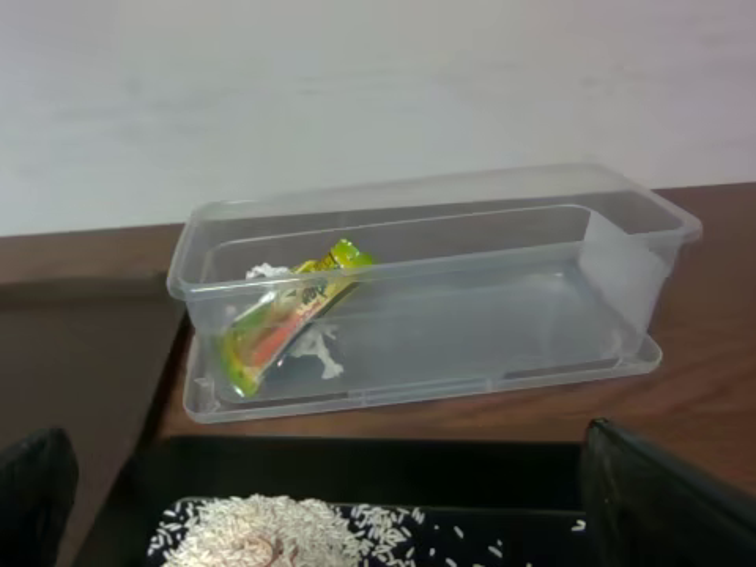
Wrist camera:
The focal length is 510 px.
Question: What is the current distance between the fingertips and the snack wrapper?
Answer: 24.1 cm away.

